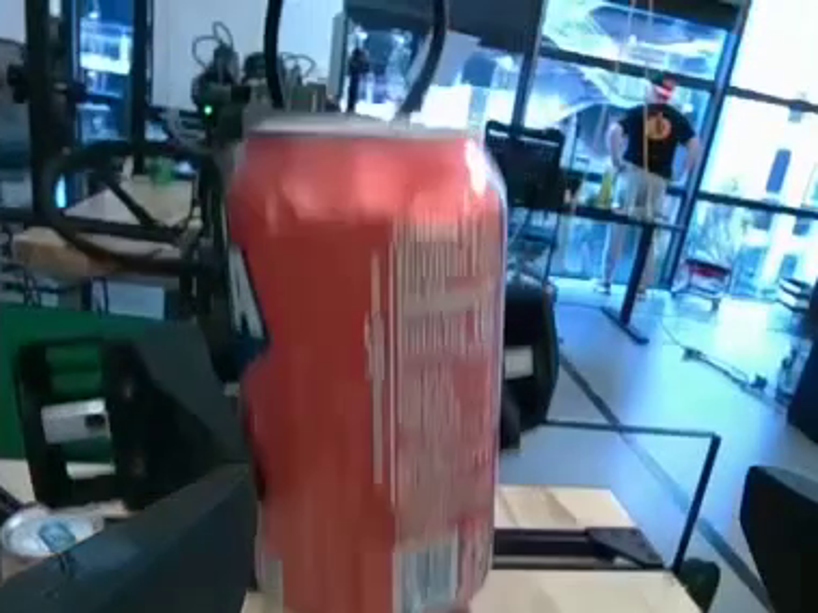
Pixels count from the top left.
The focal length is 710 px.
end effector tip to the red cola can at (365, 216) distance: 6 cm
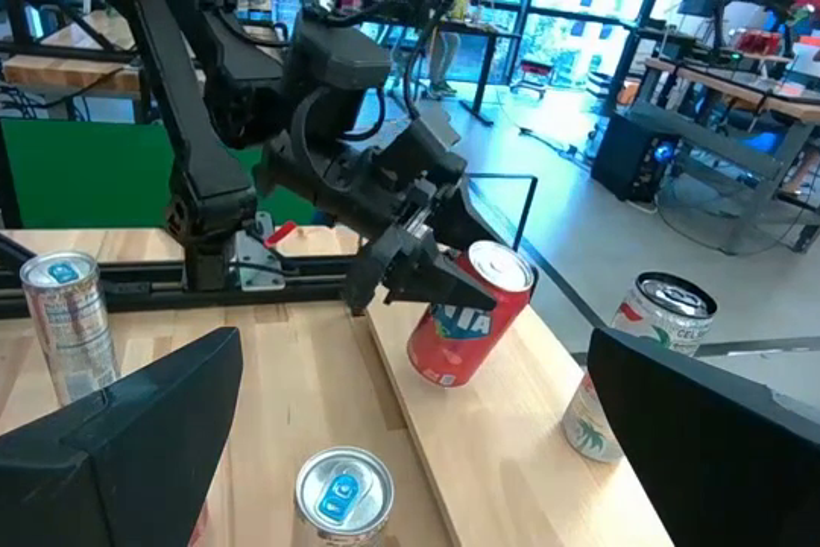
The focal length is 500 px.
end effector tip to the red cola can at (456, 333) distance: 28 cm
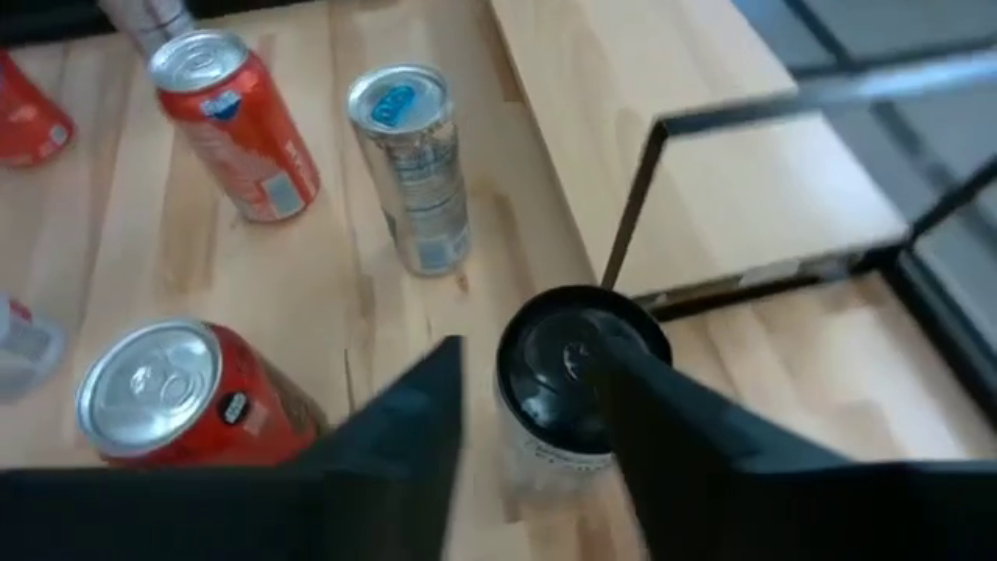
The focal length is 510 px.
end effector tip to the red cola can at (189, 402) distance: 15 cm
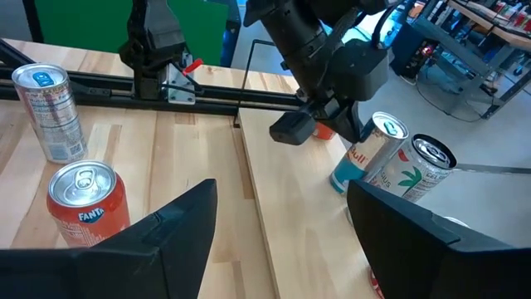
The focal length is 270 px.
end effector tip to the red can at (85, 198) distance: 22 cm
